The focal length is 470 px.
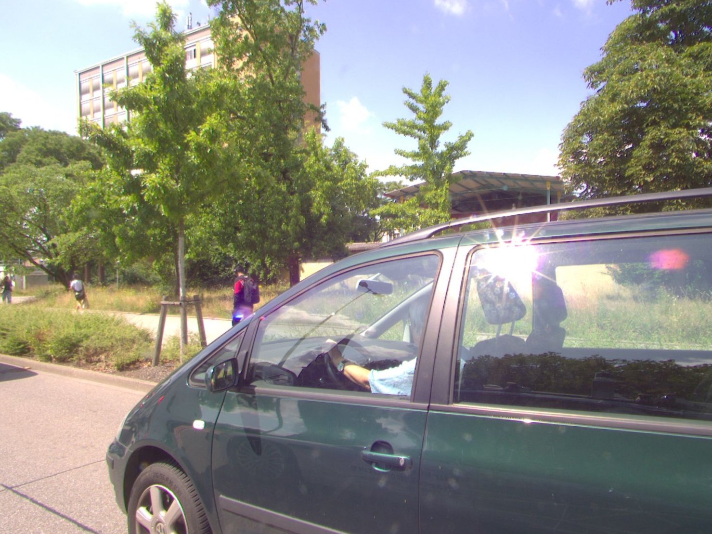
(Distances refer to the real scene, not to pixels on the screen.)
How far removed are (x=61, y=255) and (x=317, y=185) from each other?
16.6 metres

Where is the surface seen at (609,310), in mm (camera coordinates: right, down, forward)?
(732, 120, 1314)

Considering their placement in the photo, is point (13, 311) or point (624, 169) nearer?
point (13, 311)

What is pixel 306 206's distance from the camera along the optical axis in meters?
20.9

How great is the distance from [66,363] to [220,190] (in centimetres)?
434

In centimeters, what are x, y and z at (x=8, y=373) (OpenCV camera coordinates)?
(-602, 180, 858)

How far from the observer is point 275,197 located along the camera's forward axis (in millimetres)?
19324

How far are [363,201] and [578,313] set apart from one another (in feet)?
57.5

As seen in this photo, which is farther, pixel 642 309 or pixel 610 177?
pixel 610 177

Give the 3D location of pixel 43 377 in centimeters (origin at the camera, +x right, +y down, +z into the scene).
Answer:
(-522, 178, 822)

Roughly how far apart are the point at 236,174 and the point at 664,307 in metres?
7.94

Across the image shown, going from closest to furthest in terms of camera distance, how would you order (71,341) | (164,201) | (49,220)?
(164,201) < (71,341) < (49,220)

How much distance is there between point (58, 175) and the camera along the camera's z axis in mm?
28702

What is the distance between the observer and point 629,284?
128cm

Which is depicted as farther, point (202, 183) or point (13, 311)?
point (13, 311)

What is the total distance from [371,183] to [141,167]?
1101cm

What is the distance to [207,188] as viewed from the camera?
26.6 feet

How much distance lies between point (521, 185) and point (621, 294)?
46.9 meters

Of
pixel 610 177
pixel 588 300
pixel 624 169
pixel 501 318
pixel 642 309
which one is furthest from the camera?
pixel 610 177

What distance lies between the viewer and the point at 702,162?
37.8 ft

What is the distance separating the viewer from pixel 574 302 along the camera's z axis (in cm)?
144

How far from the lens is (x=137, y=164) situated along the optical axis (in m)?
7.48

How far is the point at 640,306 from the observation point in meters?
1.30
